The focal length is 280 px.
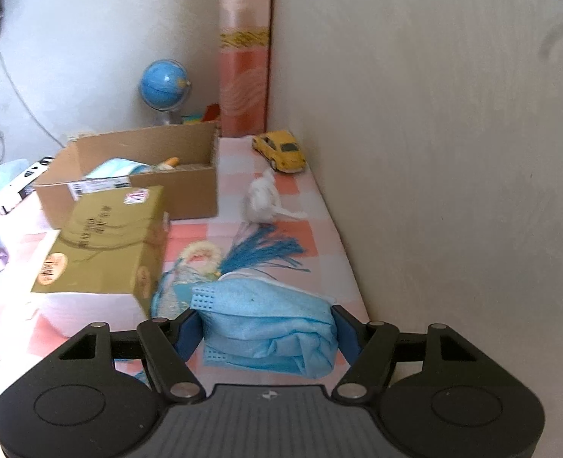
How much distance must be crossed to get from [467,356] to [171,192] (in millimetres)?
279

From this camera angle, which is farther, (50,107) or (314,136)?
(50,107)

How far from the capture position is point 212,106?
3.787ft

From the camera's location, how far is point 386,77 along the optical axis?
7.49 inches

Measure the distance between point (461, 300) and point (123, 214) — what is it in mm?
251

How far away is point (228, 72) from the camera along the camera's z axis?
2.427ft

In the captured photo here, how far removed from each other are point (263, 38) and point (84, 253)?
79.5 centimetres

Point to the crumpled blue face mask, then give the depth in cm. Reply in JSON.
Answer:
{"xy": [268, 324], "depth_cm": 11.4}

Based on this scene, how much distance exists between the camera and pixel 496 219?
10.6 centimetres

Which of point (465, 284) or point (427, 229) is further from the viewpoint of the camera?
point (427, 229)

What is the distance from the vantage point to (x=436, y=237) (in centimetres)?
15.4

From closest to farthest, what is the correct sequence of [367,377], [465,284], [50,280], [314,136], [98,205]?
1. [367,377]
2. [465,284]
3. [50,280]
4. [98,205]
5. [314,136]

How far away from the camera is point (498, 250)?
0.344ft

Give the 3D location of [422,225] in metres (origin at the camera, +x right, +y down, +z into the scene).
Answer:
(0.092, -0.003, 0.167)

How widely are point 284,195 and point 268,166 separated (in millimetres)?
80

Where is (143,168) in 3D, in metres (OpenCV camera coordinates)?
(-0.178, -0.081, 0.331)

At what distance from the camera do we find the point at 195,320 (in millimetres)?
111

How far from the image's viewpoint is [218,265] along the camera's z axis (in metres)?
0.244
